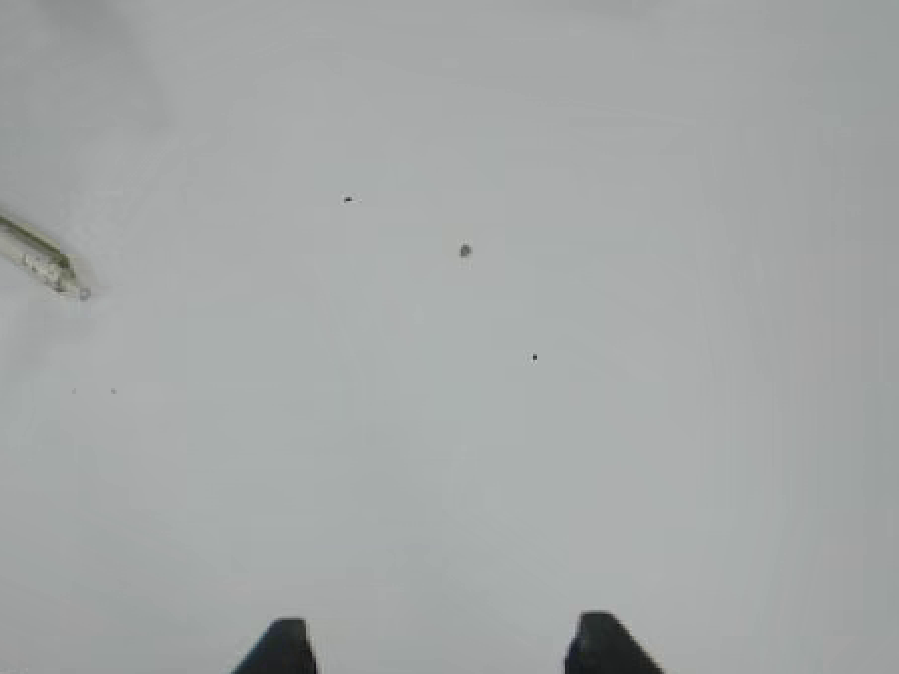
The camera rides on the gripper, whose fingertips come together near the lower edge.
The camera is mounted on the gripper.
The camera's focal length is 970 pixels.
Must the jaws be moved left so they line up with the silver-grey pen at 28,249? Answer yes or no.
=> Yes.
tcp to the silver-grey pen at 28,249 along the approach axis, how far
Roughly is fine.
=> About 0.32 m.
